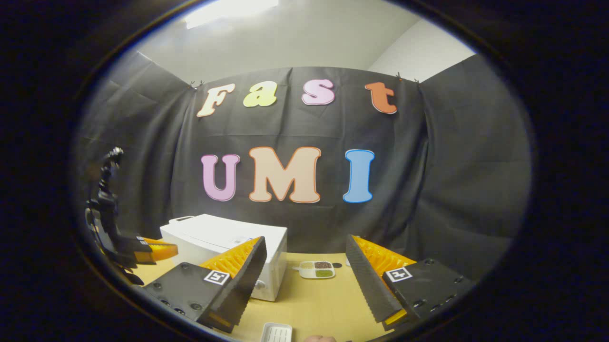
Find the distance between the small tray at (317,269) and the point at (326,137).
0.763 m
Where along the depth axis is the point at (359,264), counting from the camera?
0.102 m
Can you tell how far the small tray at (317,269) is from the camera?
0.592 m
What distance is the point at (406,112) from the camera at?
0.732 m
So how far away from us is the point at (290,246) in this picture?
0.760 m
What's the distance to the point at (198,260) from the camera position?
0.320 m
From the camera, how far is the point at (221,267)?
0.081 m
